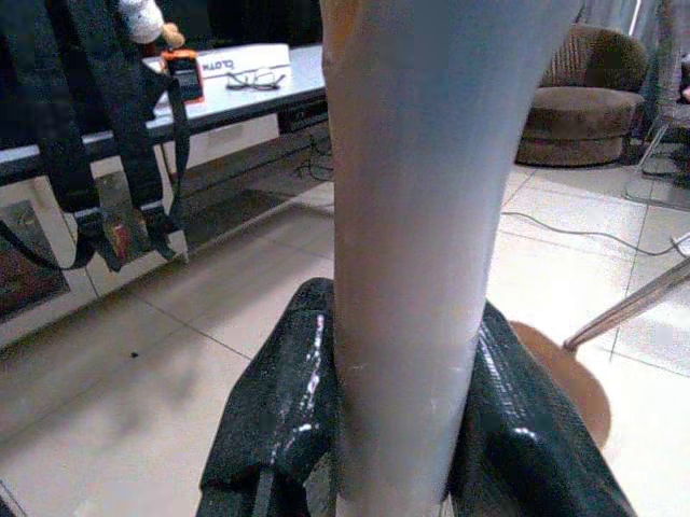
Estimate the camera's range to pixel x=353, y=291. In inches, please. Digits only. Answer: 2.4
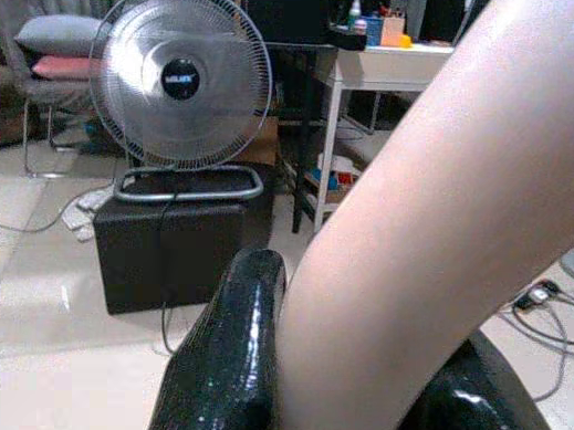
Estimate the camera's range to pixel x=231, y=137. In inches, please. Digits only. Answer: 43.2
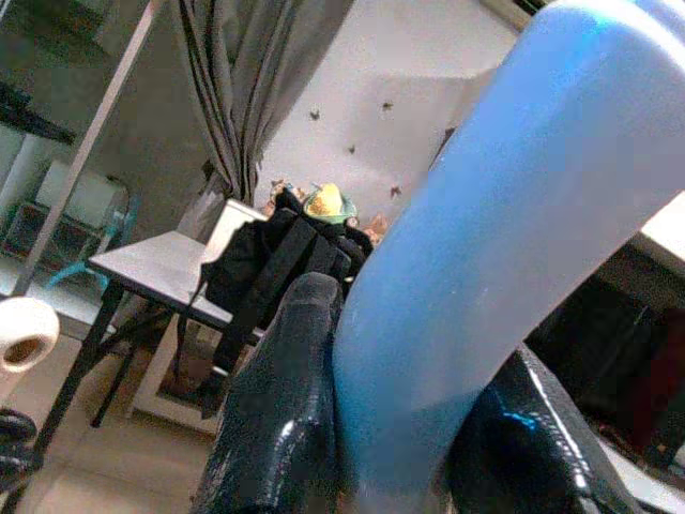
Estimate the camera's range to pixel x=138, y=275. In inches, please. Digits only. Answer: 33.1
